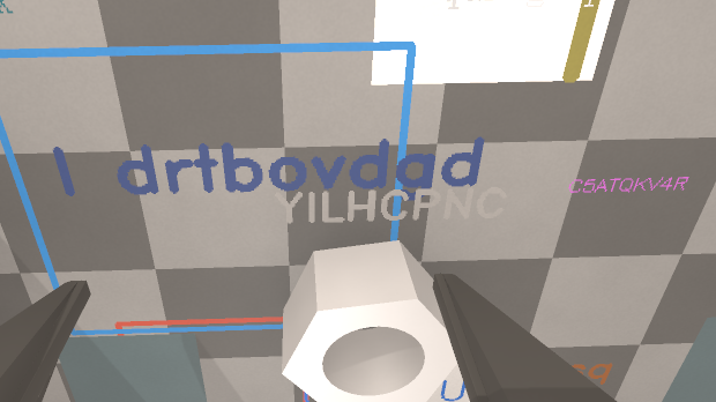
In the end effector's own frame, reaching the nut takes a move of 28 mm right, 37 mm down and 10 mm forward.
The TCP must translate sideways to align with the spot at pixel (536, 214), by 68 mm right.
Relative to the camera, the spot at pixel (536, 214) sits at a depth of 117 mm.
